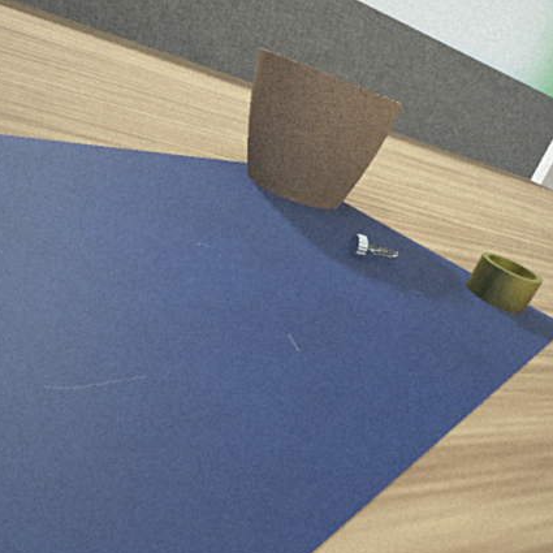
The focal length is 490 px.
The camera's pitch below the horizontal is 23 deg.
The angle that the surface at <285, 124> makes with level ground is 80 deg.
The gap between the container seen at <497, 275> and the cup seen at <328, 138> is 93 millimeters.
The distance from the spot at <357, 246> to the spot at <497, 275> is 78 millimeters.
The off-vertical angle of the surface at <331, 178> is 15 deg.
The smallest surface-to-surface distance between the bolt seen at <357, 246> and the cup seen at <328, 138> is 63 millimeters.
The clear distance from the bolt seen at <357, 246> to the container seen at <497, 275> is 48 millimeters.
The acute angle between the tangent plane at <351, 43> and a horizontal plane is 90 deg.
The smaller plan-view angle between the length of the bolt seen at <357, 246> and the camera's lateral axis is 13 deg.
